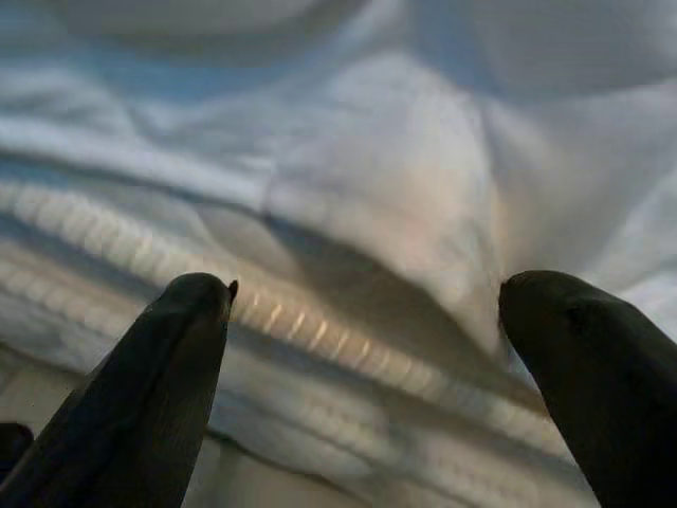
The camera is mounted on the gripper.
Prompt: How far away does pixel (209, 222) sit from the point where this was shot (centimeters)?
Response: Approximately 11.0 cm.

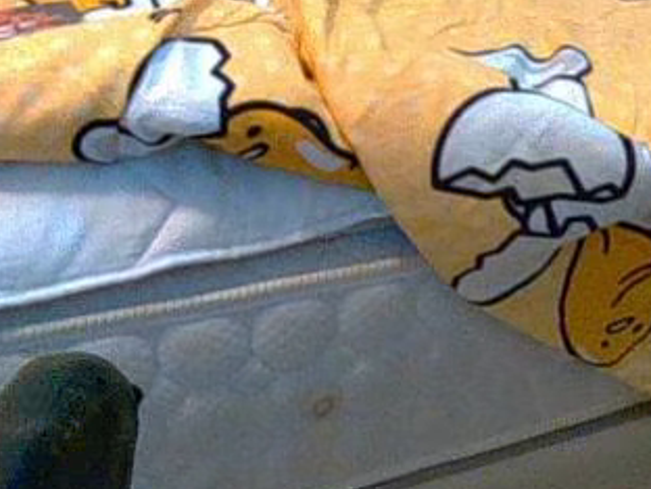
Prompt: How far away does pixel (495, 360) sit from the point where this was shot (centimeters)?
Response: Approximately 65.1 cm.

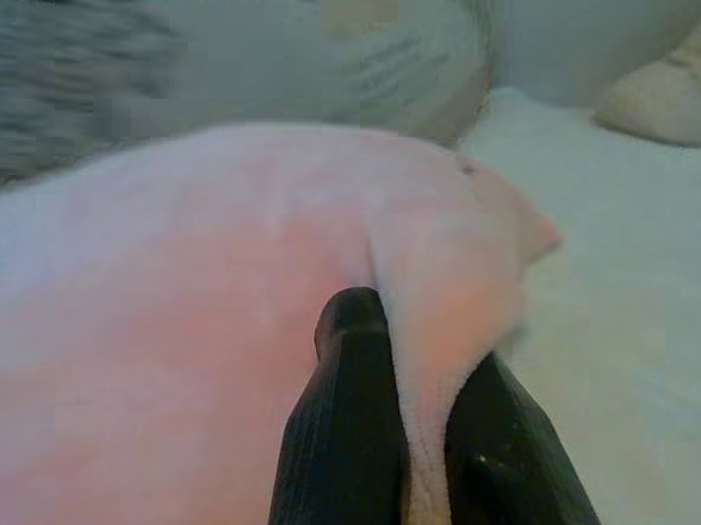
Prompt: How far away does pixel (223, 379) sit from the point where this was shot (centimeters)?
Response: Approximately 10.3 cm.

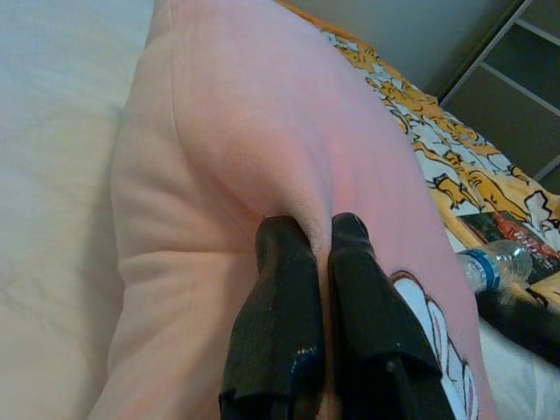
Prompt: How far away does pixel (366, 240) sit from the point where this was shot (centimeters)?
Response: Approximately 8.5 cm.

